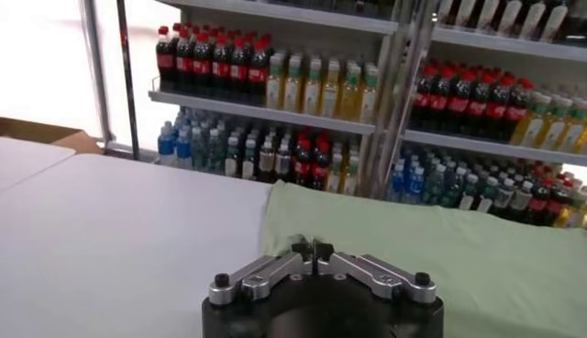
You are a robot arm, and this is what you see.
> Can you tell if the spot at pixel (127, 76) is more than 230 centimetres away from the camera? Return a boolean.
false
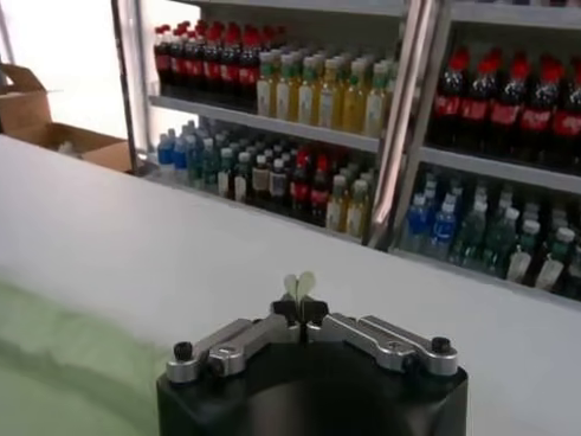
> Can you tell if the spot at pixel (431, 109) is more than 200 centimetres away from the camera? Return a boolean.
false
